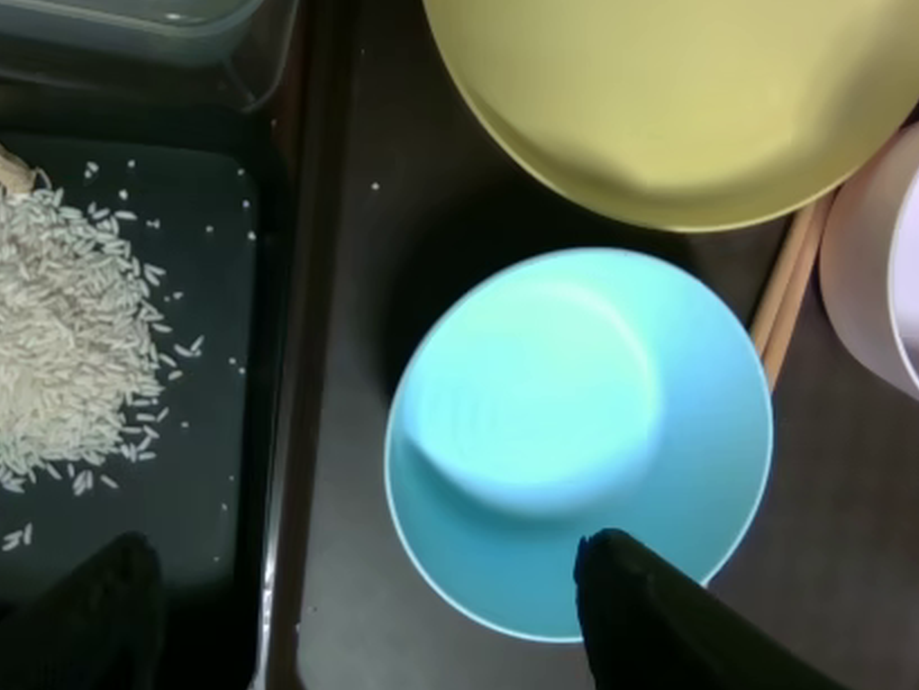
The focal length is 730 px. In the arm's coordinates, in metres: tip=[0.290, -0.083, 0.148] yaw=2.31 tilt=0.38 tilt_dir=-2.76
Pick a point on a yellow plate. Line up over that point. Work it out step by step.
Yellow plate: pixel (690, 50)
Going straight down, the gripper lands at: (298, 364)
Gap right in the picture ≈ 0.133 m
Gap up in the picture ≈ 0.109 m
Picture right, in the arm's axes = (cos(yaw), sin(yaw)) = (cos(2.31), sin(2.31)) = (-0.674, 0.739)
Picture up, in the arm's axes = (-sin(yaw), cos(yaw)) = (-0.739, -0.674)
Move = gap right × picture right + gap up × picture up = 0.133 × (-0.674, 0.739) + 0.109 × (-0.739, -0.674) = (-0.170, 0.025) m
Target = tip + move = (0.290, -0.083) + (-0.170, 0.025) = (0.120, -0.058) m
Distance to move = √((-0.170)² + 0.025²) = 0.172 m
Already lined up (within 0.02 m)? 0.172 ≥ 0.02, so no
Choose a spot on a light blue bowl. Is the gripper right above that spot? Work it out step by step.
Light blue bowl: pixel (580, 421)
Going straight down, the gripper lands at: (298, 364)
Gap right in the picture ≈ 0.100 m
Gap up in the picture ≈ -0.021 m
Picture right, in the arm's axes = (cos(yaw), sin(yaw)) = (cos(2.31), sin(2.31)) = (-0.674, 0.739)
Picture up, in the arm's axes = (-sin(yaw), cos(yaw)) = (-0.739, -0.674)
Move = gap right × picture right + gap up × picture up = 0.100 × (-0.674, 0.739) + (-0.021) × (-0.739, -0.674) = (-0.052, 0.088) m
Target = tip + move = (0.290, -0.083) + (-0.052, 0.088) = (0.238, 0.005) m
Distance to move = √((-0.052)² + 0.088²) = 0.102 m
Lined up (within 0.02 m)? 0.102 ≥ 0.02, so no
